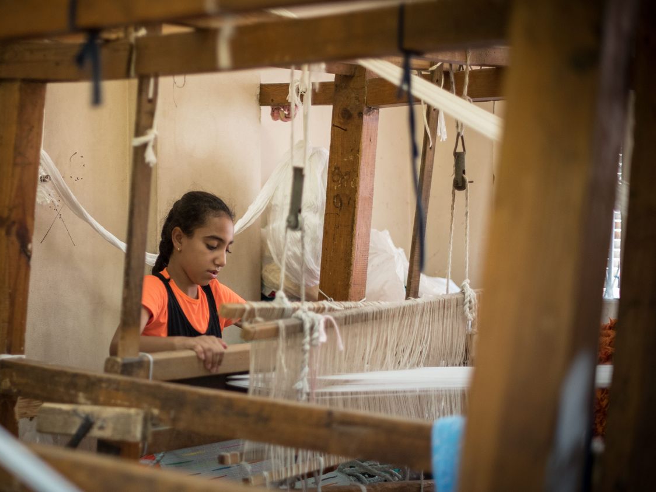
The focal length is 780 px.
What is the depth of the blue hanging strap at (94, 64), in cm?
158.6
